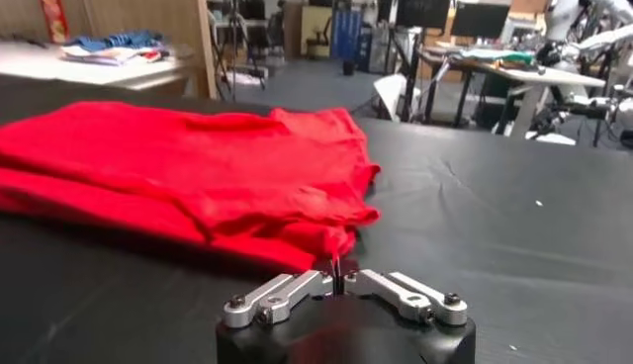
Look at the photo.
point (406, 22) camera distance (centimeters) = 200
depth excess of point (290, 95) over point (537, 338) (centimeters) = 394
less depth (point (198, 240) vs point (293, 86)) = point (198, 240)
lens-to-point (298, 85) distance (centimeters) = 469
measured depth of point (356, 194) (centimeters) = 32
